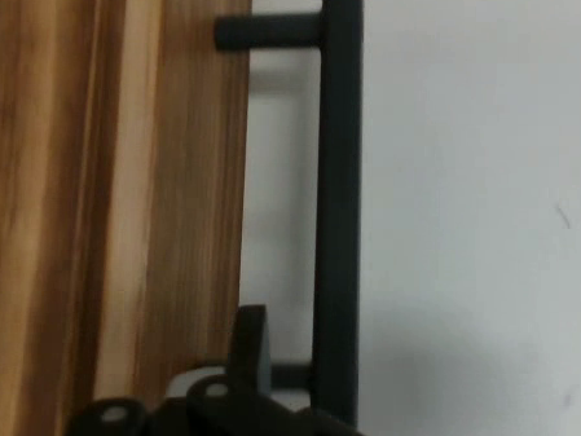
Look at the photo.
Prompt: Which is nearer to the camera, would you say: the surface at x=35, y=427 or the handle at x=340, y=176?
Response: the surface at x=35, y=427

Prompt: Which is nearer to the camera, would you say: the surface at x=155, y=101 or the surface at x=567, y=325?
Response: the surface at x=155, y=101

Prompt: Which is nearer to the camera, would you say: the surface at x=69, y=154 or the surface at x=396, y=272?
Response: the surface at x=69, y=154

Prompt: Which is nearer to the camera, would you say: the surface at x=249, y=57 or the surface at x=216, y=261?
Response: the surface at x=216, y=261

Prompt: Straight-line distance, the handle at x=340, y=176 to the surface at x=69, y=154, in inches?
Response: about 3.8 inches

